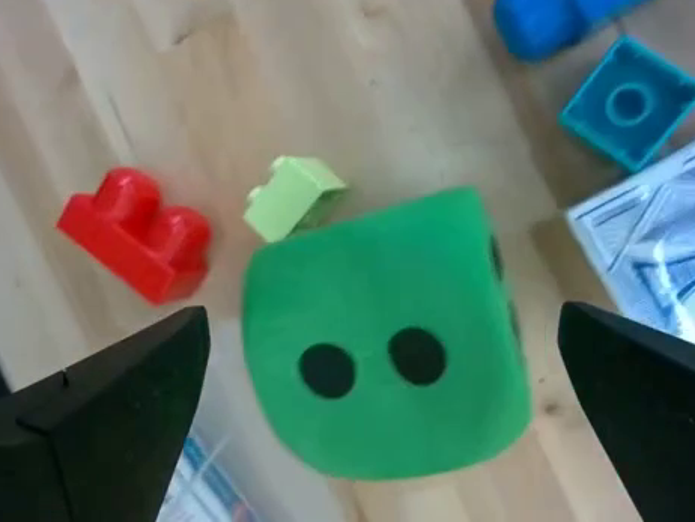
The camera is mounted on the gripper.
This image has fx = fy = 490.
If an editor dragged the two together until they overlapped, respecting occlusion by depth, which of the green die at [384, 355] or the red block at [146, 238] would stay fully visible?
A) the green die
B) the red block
A
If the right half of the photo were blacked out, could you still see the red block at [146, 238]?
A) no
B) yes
B
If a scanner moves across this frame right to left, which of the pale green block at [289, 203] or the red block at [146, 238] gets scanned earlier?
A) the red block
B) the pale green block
B
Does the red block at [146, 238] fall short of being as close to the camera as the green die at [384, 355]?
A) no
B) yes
B
